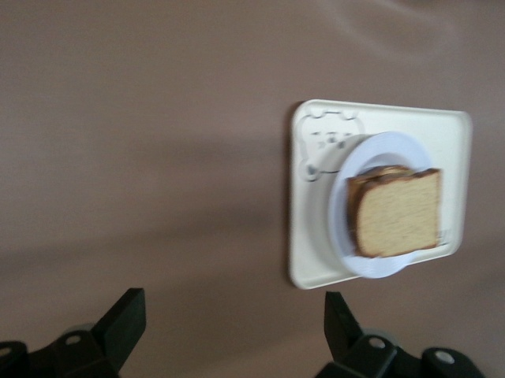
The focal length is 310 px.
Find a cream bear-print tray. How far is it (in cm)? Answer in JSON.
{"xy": [328, 130], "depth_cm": 43.5}
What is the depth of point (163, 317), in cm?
36.5
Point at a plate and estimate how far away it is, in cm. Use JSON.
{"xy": [391, 147], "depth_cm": 45.7}
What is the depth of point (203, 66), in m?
0.351
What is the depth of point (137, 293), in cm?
14.4
